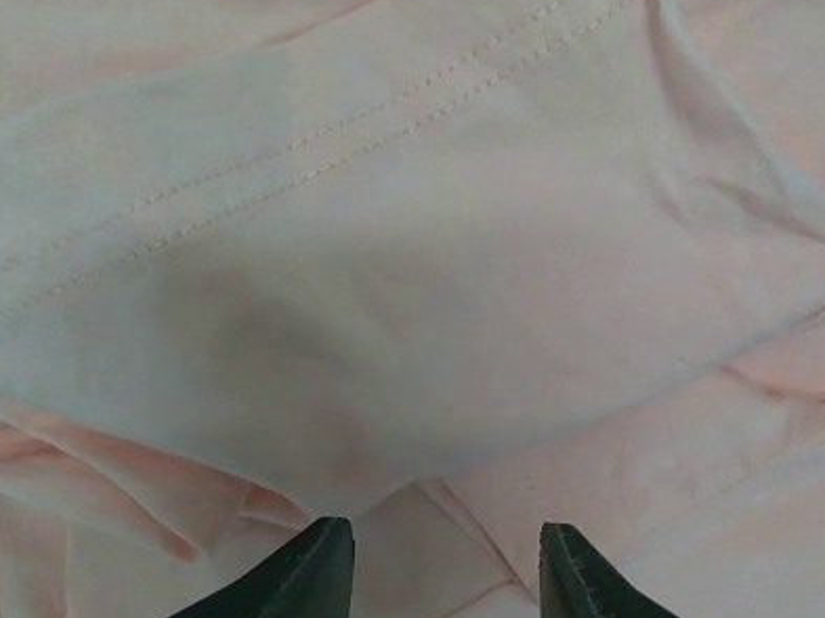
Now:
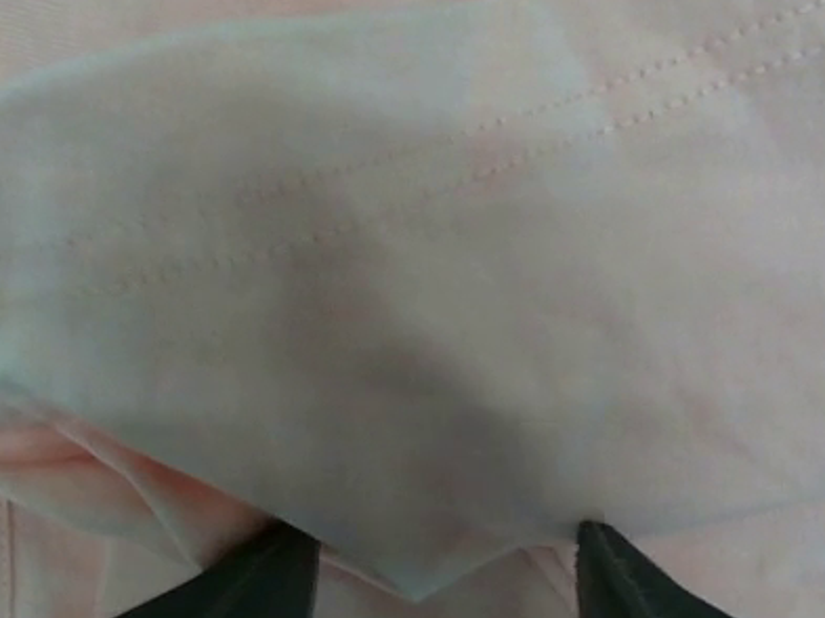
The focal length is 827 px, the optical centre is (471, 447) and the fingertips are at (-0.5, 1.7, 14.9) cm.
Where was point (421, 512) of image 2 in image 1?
[324, 453]
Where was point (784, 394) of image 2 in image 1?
[596, 319]
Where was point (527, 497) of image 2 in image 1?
[408, 432]
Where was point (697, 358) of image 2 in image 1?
[520, 299]
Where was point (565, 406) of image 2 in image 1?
[419, 352]
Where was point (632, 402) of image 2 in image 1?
[474, 342]
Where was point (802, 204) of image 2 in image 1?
[579, 165]
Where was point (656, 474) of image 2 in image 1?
[500, 397]
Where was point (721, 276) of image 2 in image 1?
[526, 231]
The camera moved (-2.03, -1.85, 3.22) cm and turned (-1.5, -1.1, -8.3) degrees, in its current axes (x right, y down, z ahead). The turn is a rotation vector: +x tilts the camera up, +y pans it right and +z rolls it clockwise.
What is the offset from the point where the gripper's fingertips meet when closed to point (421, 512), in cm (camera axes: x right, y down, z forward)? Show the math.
In image 1: (324, 453)
Lens distortion: small
Corrected for the turn = (324, 453) rotated by (1.5, 1.1, 8.3) degrees = (342, 411)
Parallax in y = 411 - 512 = -101 px
Pixels from centre = 411 - 447 = -36 px
Depth = (focal length · move down - pixels from centre · move ahead) / parallax = (827 · (-1.85) - (-36) · 3.22) / (-101) = (-1529.95 - (-115.92)) / (-101) = -1414.03 / (-101) = 14.0 cm
Right of the camera = (x - centre x) · depth / focal length = (421 - 471) · 14.0 / 827 = -0.8 cm
Down from the camera = (y - centre y) · depth / focal length = (512 - 447) · 14.0 / 827 = 1.1 cm
Offset = (right, down, depth) - fingertips = (-0.8, 1.1, 14.0) - (-0.5, 1.7, 14.9) = (-0.3, -0.6, -0.9) cm
Would the fingertips close on that exact spot? maybe
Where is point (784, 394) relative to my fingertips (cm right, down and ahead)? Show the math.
In image 1: (596, 319)
Lens distortion: small
Corrected for the turn = (596, 319) rotated by (1.5, 1.1, 8.3) degrees = (632, 317)
Parallax in x = 632 - 784 = -152 px
Pixels from centre = 632 - 471 = 161 px
Depth = (focal length · move right - pixels from centre · move ahead) / parallax = (827 · (-2.03) - 161 · 3.22) / (-152) = (-1678.81 - 518.42) / (-152) = -2197.23 / (-152) = 14.5 cm
Right of the camera = (x - centre x) · depth / focal length = (784 - 471) · 14.5 / 827 = 5.5 cm
Down from the camera = (y - centre y) · depth / focal length = (394 - 447) · 14.5 / 827 = -0.9 cm
Offset = (right, down, depth) - fingertips = (5.5, -0.9, 14.5) - (-0.5, 1.7, 14.9) = (6.0, -2.6, -0.4) cm
Would the fingertips close on that exact spot? no
